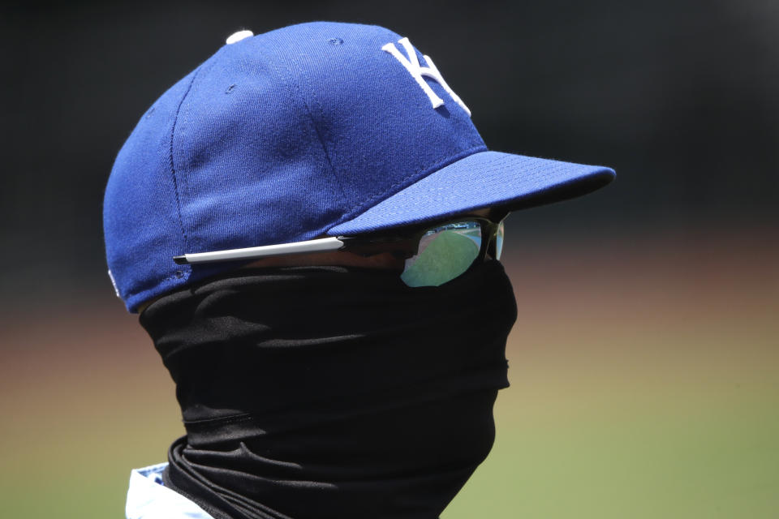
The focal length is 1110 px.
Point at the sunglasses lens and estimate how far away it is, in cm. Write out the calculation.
Position in the image: (443, 254)
Edge pixels: (404, 282), (480, 226)
Apparent span = √((480 − 404)² + (282 − 226)²) = 94 px
Actual span ≈ 4.8 cm
Depth = focal length × actual span / apparent span = 1110 × 4.8 / 94 = 56.7 cm
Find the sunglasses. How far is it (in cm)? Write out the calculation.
Position in the image: (406, 243)
Edge pixels: (175, 258), (501, 246)
Apparent span = √((501 − 175)² + (258 − 246)²) = 326 px
Actual span ≈ 16.6 cm
Depth = focal length × actual span / apparent span = 1110 × 16.6 / 326 = 56.5 cm
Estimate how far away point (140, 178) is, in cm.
57.3
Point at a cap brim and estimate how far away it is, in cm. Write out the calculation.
Position in the image: (479, 190)
Edge pixels: (328, 232), (610, 169)
Apparent span = √((610 − 328)² + (232 − 169)²) = 289 px
Actual span ≈ 14.2 cm
Depth = focal length × actual span / apparent span = 1110 × 14.2 / 289 = 54.5 cm
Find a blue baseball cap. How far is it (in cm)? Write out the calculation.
Position in the image: (306, 156)
Edge pixels: (107, 188), (606, 168)
Apparent span = √((606 − 107)² + (188 − 168)²) = 499 px
Actual span ≈ 24.9 cm
Depth = focal length × actual span / apparent span = 1110 × 24.9 / 499 = 55.4 cm
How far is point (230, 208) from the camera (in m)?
0.540
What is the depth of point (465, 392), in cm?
57.7
